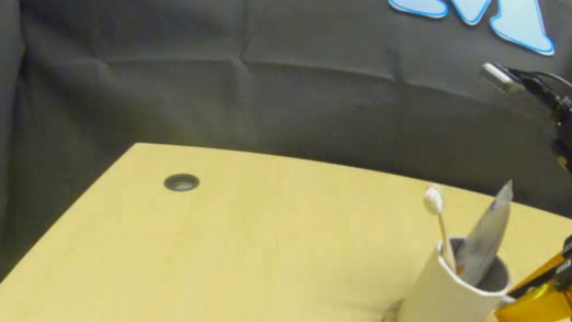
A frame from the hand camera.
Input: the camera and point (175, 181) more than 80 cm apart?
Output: No
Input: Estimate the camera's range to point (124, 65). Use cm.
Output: 74.5 cm
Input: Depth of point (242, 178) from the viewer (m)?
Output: 0.604 m
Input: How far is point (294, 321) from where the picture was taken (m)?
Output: 0.334 m
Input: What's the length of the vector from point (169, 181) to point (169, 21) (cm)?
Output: 44.3 cm
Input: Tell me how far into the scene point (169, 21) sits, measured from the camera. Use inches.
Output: 28.1 in
